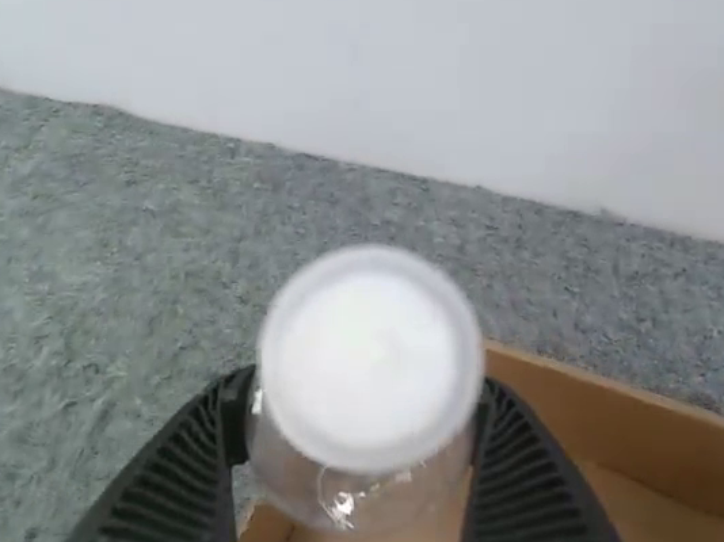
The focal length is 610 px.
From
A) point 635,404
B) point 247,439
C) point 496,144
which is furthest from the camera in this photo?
point 496,144

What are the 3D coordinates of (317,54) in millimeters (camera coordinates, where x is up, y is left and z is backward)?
(112, 23, -317)

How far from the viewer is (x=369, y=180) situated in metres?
0.35

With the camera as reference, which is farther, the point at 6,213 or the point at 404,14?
the point at 6,213

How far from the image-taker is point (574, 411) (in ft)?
0.73

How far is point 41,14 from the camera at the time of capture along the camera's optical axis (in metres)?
0.35

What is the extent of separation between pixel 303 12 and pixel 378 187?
0.332ft

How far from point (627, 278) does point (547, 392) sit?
4.65 inches

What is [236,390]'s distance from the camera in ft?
0.36

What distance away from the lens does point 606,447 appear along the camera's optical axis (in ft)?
0.76

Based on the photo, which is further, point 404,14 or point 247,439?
point 404,14

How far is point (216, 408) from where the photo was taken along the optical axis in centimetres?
10.5

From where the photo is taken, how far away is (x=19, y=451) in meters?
0.25

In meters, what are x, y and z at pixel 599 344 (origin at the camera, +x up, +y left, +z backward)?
(-0.035, -0.112, -0.285)

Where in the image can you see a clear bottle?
(368, 382)

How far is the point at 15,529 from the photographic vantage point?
9.13 inches

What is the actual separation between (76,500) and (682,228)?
318mm

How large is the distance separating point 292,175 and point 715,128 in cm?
22.0
